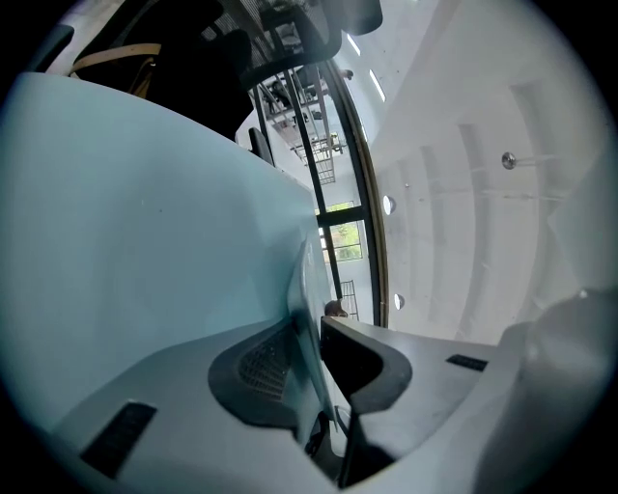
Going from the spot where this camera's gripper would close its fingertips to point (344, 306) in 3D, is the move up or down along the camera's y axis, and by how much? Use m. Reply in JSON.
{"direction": "down", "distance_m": 0.119}

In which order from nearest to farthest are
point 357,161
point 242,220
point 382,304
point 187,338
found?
point 187,338
point 242,220
point 357,161
point 382,304

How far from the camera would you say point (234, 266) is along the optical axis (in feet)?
0.36

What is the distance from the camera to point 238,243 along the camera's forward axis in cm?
12.0

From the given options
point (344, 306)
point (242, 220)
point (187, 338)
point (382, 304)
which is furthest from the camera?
point (382, 304)

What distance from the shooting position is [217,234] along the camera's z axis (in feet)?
0.33

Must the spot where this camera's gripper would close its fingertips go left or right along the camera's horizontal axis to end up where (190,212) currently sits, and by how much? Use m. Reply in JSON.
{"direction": "left", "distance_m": 0.083}

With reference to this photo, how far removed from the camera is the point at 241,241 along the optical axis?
12.5 centimetres

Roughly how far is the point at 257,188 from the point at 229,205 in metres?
0.05

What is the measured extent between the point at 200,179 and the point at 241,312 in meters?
0.11

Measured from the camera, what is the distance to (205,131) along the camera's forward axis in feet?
0.29

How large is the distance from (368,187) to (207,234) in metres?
0.58

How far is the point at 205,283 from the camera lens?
0.08m

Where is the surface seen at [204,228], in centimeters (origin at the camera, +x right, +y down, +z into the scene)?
(-7.1, -1.3, 8.9)

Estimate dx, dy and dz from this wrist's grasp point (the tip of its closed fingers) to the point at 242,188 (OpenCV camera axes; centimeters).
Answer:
(-7.3, -11.3, 2.6)

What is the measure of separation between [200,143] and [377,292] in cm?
74.3

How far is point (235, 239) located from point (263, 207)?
5.6 cm

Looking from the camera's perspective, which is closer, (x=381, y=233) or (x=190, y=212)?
(x=190, y=212)

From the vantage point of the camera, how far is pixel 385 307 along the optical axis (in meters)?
0.63

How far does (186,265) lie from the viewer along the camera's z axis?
0.07m

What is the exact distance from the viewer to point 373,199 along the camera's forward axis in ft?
1.74

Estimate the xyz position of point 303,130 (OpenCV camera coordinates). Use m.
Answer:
(-0.015, -0.509, 0.537)

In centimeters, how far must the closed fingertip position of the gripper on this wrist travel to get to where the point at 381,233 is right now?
55.1

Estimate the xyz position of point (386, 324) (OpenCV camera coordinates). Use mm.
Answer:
(415, 404, 656)

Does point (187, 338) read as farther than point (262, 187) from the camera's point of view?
No

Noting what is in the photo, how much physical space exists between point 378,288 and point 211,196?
0.70 m
